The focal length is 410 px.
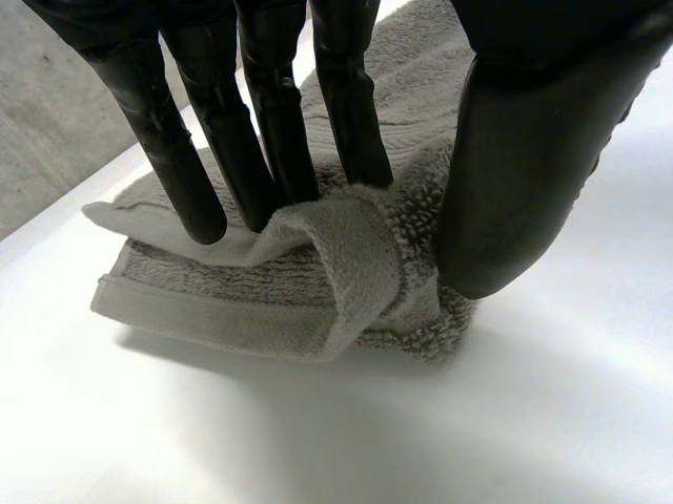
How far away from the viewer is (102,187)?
552mm

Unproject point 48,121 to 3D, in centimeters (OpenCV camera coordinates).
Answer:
(-40.5, -18.9, 57.3)

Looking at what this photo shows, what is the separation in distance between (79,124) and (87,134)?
17mm

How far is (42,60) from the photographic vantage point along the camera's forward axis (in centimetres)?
56.0

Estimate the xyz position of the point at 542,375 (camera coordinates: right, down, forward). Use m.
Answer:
(0.098, 0.058, 0.197)

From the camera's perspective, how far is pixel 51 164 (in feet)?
1.90

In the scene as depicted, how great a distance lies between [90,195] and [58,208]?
0.05 m

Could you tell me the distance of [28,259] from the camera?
1.433ft

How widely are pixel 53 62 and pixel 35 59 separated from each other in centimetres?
2.0

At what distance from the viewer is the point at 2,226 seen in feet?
1.79

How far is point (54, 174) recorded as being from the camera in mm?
585

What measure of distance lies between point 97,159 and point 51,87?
10.8 cm

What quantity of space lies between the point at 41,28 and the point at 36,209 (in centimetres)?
24.5

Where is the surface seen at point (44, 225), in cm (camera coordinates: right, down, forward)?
(-37.0, -3.8, 51.7)

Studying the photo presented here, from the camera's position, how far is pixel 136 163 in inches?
22.91

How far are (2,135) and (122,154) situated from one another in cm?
14.5

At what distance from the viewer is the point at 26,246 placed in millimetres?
477

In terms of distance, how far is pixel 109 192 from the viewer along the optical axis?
527 mm
